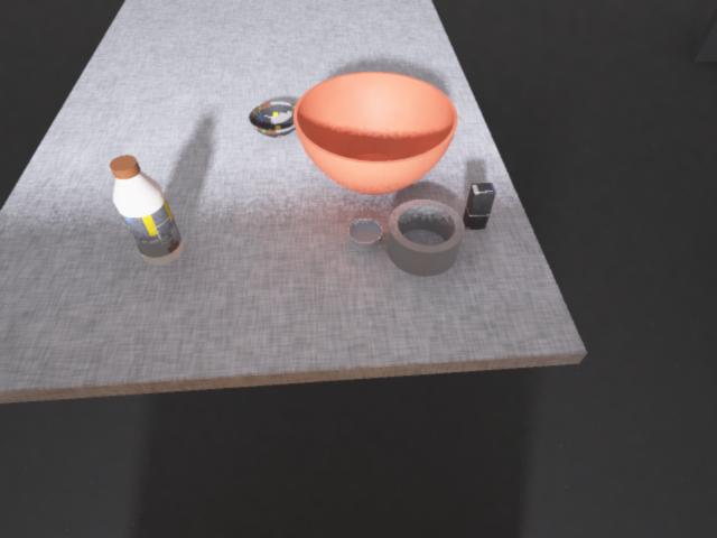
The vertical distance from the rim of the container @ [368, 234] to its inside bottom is 20mm.
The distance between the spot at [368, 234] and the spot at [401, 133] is 206mm.
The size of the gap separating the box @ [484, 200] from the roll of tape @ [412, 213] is 26mm.
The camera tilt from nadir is 40 deg.
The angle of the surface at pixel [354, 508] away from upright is 90 deg.
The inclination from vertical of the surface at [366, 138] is 43 deg.
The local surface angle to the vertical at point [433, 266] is 0 deg.
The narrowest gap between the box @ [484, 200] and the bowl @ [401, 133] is 55mm.
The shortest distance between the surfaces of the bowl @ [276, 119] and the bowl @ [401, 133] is 69mm.
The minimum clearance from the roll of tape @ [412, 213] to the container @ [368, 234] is 7mm.
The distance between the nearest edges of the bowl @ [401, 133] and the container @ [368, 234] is 39mm.
